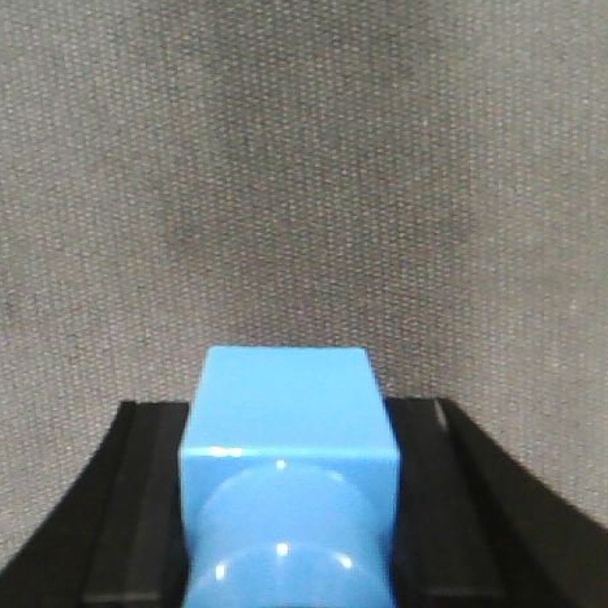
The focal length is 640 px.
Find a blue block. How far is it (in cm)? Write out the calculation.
Location: (290, 455)
Opposite edges: (181, 477), (397, 477)
Apparent size = 397 - 181 = 216 px
True size ≈ 2.8 cm
Distance = focal length * true size / apparent size = 640 * 2.8 / 216 = 8.3 cm
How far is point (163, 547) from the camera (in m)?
0.076
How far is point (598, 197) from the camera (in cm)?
16.6
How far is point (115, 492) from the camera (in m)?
0.089
